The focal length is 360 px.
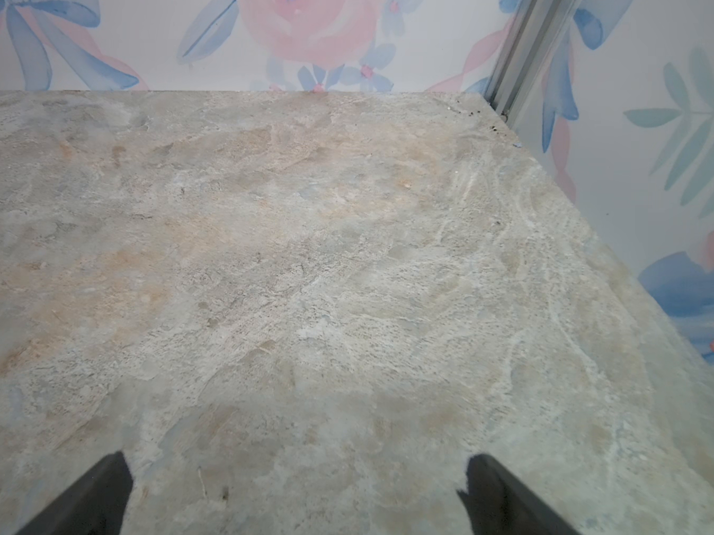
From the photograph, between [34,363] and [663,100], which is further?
[663,100]

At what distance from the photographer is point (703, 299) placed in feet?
0.948

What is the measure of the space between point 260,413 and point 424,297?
0.121 metres

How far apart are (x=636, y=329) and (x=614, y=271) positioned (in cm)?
4.7

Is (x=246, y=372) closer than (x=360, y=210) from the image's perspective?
Yes

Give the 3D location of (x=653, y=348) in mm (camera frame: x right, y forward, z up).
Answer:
(175, 243, -46)

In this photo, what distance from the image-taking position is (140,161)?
27.3 cm

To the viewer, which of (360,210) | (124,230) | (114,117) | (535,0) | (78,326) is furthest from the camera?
(535,0)

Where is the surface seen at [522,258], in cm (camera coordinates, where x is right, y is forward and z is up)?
(11.5, 27.5, 0.6)

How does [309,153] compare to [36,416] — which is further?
[309,153]

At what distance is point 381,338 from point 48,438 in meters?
0.171

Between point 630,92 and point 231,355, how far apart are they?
0.374m

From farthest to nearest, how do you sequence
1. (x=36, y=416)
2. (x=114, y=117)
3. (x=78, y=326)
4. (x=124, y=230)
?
(x=114, y=117), (x=124, y=230), (x=78, y=326), (x=36, y=416)

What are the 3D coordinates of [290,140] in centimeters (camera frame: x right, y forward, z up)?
(-6.4, 32.5, 11.0)

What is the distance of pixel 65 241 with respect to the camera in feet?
0.692

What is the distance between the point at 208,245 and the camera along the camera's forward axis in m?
0.230

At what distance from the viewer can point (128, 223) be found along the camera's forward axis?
0.755ft

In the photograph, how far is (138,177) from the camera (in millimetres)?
261

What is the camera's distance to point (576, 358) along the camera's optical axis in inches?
8.96

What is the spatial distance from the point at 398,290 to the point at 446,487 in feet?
0.346

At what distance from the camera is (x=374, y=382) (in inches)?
7.56

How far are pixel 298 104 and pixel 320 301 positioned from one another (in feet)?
0.779

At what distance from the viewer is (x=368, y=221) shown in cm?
27.2
